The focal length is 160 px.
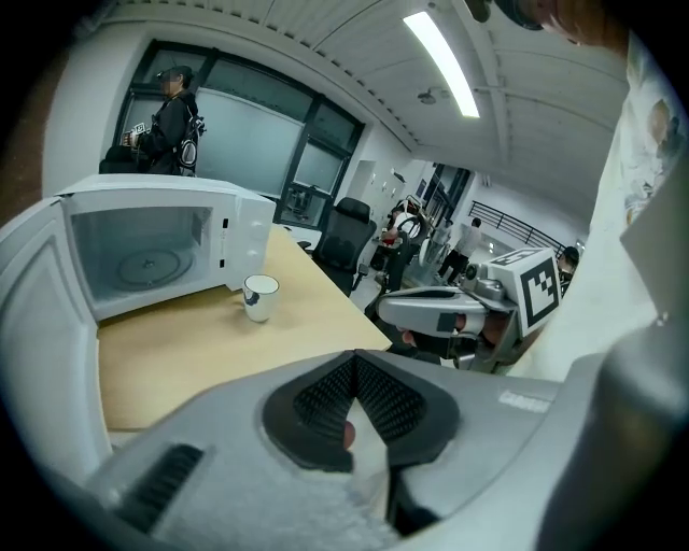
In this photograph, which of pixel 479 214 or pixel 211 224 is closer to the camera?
pixel 211 224

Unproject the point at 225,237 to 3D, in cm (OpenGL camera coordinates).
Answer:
(-28.4, 8.8, -32.0)

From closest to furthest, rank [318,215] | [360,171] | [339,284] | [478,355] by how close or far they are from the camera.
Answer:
[478,355] < [339,284] < [360,171] < [318,215]

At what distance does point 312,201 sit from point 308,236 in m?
0.608

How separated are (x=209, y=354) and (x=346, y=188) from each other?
2.839 metres

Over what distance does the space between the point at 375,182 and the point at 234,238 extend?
243.6 centimetres

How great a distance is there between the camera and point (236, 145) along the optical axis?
1534 millimetres

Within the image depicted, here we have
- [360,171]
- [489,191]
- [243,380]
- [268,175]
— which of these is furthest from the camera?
[489,191]

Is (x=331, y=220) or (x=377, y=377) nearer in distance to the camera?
(x=377, y=377)

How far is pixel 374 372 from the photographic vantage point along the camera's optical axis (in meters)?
0.085

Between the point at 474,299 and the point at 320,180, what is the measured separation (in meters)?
2.911

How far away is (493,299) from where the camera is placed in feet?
0.396

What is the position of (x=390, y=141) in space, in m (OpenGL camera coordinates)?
(0.752, 2.400, -2.387)

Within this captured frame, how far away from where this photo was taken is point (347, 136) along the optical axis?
229.7cm

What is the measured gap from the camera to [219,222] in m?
0.290

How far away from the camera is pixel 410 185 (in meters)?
3.197

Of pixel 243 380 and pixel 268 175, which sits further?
pixel 268 175

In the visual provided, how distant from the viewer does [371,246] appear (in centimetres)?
299.3

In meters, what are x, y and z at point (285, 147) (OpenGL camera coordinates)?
(-0.901, 1.838, -1.911)

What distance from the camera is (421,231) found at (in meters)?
0.746

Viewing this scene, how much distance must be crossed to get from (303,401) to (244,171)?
8.728 feet

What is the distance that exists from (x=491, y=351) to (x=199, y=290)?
54.1 cm

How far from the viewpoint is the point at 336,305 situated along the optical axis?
1.762 ft
